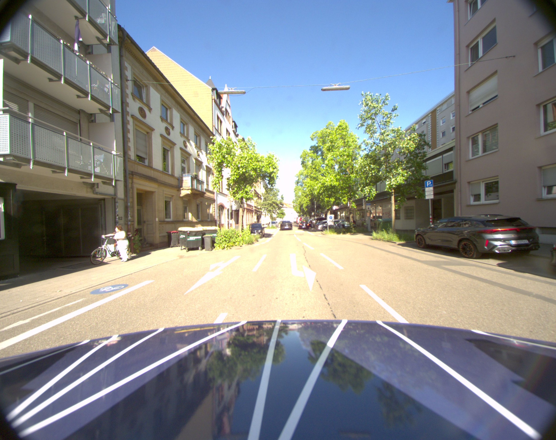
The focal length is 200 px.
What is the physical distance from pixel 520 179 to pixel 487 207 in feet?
6.56

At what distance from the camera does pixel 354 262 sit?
24.6ft

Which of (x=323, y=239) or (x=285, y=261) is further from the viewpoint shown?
(x=323, y=239)

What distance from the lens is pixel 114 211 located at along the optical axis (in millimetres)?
9058

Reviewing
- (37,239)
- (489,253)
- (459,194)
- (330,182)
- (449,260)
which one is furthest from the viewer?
(330,182)

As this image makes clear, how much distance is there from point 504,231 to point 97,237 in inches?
631

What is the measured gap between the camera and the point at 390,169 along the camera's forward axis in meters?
13.5

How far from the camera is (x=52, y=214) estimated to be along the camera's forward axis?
9055 mm

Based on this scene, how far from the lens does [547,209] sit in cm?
830

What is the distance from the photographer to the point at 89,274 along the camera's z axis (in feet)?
22.2

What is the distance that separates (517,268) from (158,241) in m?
16.2

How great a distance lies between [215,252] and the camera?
449 inches

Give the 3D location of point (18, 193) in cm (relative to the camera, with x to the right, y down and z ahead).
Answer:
(-836, -93, 626)

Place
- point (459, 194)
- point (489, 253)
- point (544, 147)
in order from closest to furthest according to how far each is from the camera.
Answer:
point (489, 253) < point (544, 147) < point (459, 194)

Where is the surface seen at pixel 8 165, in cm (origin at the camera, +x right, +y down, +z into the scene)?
(-677, -142, 488)

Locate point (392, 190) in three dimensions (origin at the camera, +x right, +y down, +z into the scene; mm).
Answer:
(8162, -2274, 14072)

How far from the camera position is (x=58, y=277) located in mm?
6407

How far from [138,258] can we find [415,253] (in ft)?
44.1

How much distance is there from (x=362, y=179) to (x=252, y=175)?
10762 mm

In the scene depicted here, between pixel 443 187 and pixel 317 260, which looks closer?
pixel 317 260

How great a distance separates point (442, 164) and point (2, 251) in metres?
25.1

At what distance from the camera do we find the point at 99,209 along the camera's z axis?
891 cm

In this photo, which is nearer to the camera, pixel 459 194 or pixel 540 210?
pixel 540 210
